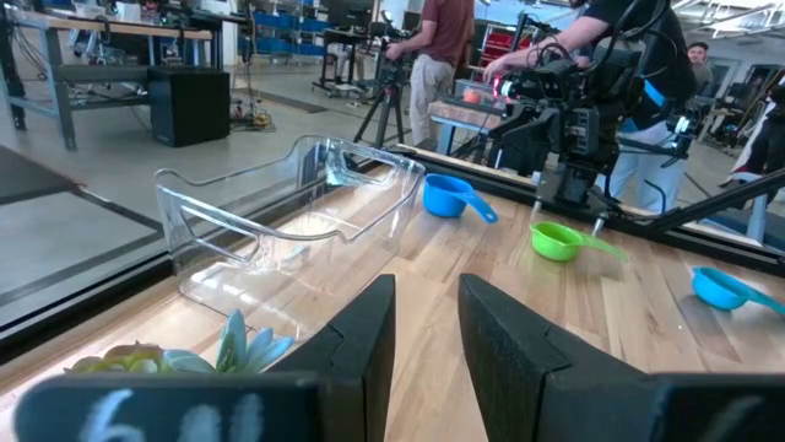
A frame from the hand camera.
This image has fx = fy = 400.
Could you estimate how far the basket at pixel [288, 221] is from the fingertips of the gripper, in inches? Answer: approximately 17.4 in
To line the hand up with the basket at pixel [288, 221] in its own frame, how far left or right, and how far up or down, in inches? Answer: 6.0 in left / 4.7 in down
